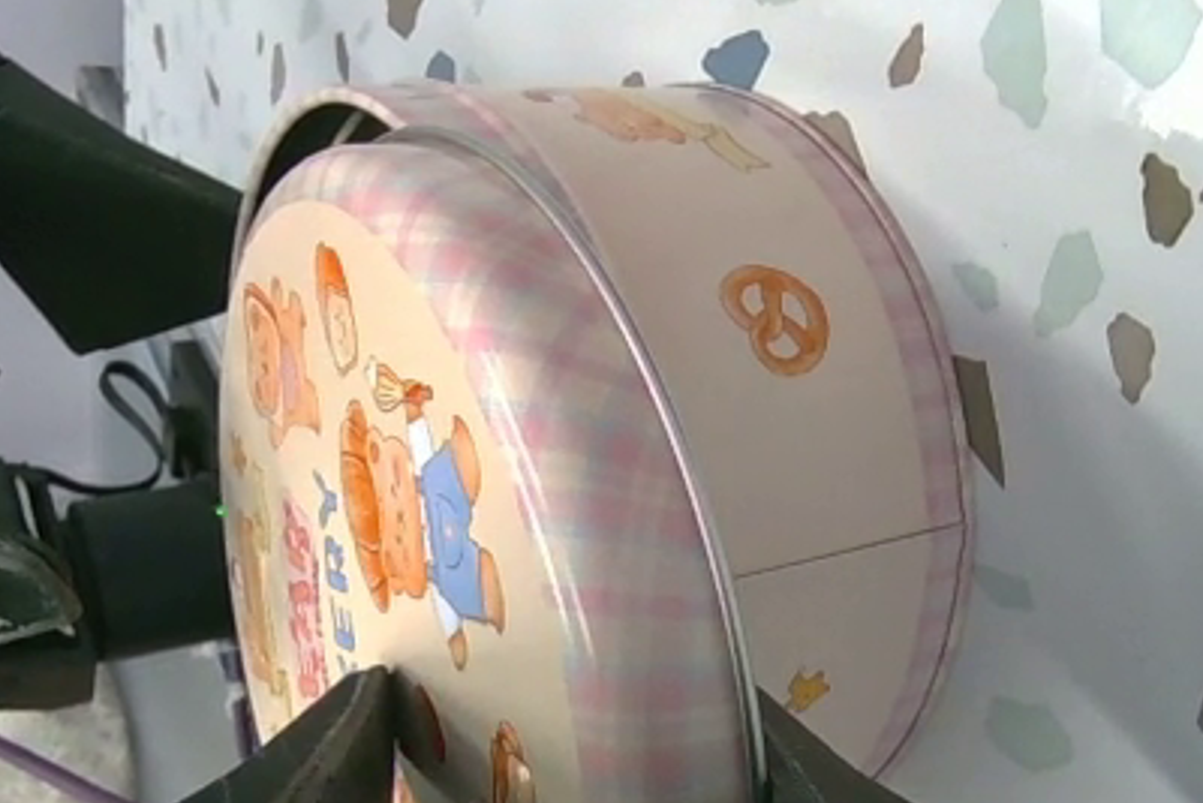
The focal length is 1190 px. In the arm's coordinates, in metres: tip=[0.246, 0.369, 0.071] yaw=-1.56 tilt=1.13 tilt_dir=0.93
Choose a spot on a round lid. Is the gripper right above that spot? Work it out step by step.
Round lid: at (464, 512)
Going straight down, the gripper lands at: (554, 701)
Gap right in the image ≈ 0.013 m, ignoring height (the point only appears left of the landing spot because of the viewpoint)
Gap up in the image ≈ 0.031 m
Image right, in the arm's axes = (cos(yaw), sin(yaw)) = (cos(-1.56), sin(-1.56)) = (0.011, -1.000)
Image up, in the arm's axes = (-sin(yaw), cos(yaw)) = (1.000, 0.011)
Move = gap right · image right + gap up · image up = 0.013 · (0.011, -1.000) + 0.031 · (1.000, 0.011) = (0.031, -0.013) m
Target = tip + move = (0.246, 0.369) + (0.031, -0.013) = (0.277, 0.356) m
Length of the move = √(0.031² + (-0.013)²) = 0.034 m
Lined up (within 0.02 m)? 0.034 ≥ 0.02, so no
